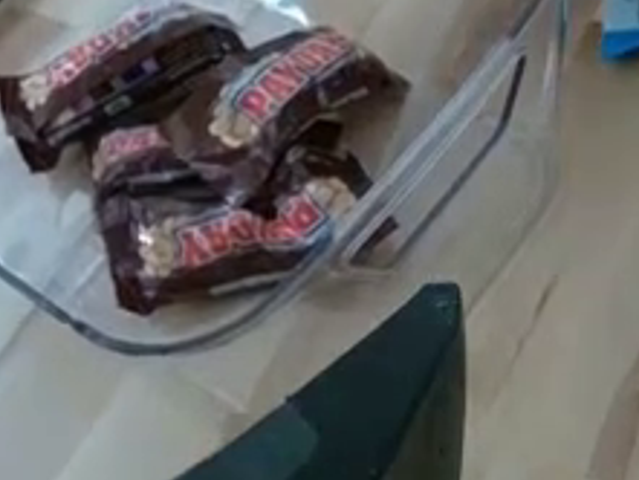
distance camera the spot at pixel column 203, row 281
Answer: The spot at pixel column 203, row 281 lies at roughly 32.7 cm from the camera.
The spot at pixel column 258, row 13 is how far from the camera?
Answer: From where the picture was taken, the spot at pixel column 258, row 13 is about 41.7 cm away.
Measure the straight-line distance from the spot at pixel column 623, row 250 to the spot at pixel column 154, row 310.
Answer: The real-world distance between the spot at pixel column 623, row 250 and the spot at pixel column 154, row 310 is approximately 16.2 cm.
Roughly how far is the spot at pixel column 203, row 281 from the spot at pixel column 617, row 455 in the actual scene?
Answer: The spot at pixel column 203, row 281 and the spot at pixel column 617, row 455 sit about 14.5 cm from each other.
